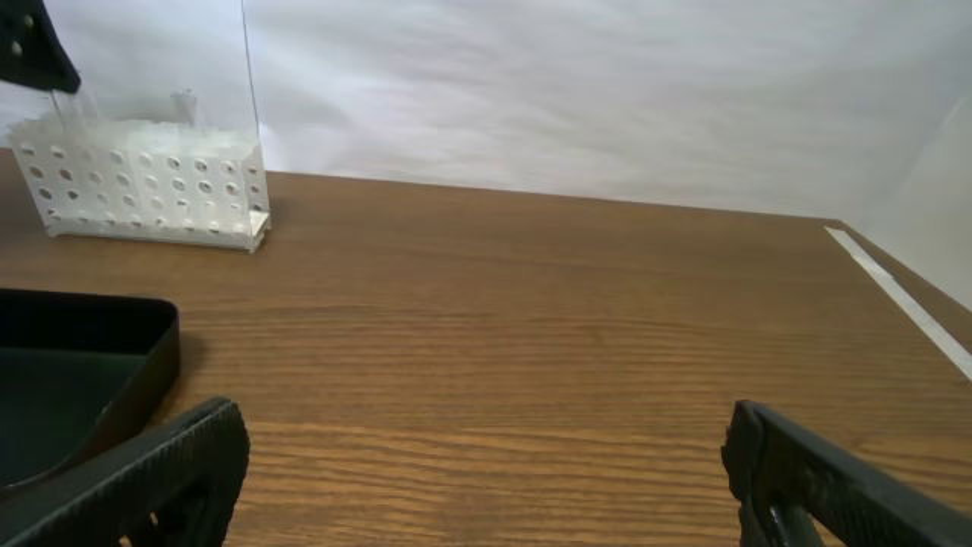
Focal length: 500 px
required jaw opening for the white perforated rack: 100 mm
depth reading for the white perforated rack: 410 mm
